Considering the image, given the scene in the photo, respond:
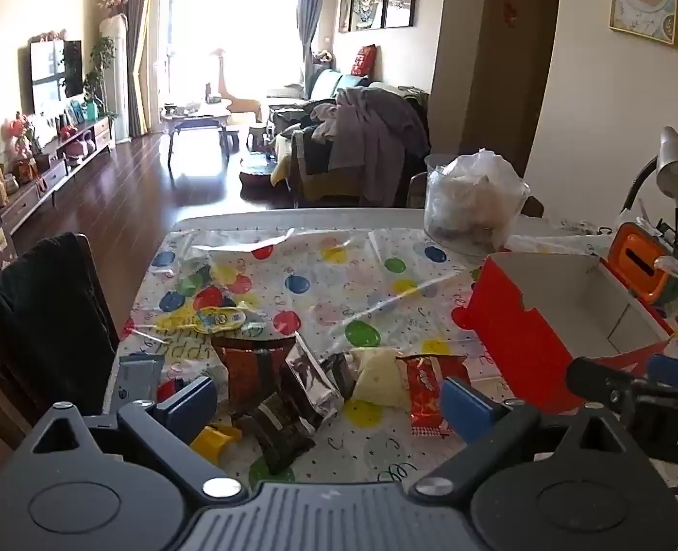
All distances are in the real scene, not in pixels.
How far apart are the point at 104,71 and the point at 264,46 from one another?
6.700ft

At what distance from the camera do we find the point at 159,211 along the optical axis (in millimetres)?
2492

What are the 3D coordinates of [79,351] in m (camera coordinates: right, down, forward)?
(-0.510, 0.142, 0.574)

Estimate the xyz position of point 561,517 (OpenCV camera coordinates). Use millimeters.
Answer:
(39, 41, 43)

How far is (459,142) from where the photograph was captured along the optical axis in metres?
2.356

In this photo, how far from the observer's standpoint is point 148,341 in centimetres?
42.9

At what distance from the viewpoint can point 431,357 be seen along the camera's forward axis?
15.73 inches

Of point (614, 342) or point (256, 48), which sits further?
point (256, 48)

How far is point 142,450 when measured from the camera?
6.9cm

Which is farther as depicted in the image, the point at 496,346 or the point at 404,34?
the point at 404,34

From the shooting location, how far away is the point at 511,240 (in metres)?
0.785

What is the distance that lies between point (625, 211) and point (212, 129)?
12.651 feet

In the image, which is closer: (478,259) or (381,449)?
(381,449)

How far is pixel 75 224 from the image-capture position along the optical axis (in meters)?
2.249

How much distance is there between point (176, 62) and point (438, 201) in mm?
4609

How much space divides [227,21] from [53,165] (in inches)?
110.99

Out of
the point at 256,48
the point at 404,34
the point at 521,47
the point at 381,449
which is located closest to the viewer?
the point at 381,449

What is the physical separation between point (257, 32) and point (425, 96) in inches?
117.09

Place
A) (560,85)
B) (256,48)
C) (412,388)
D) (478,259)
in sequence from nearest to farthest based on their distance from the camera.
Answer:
(412,388) → (478,259) → (560,85) → (256,48)

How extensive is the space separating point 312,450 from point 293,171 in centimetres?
204.9

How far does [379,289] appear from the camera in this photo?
0.573 metres

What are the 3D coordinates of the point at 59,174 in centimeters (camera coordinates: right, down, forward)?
(-238.6, -90.9, 237.2)

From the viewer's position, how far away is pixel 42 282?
0.502 m
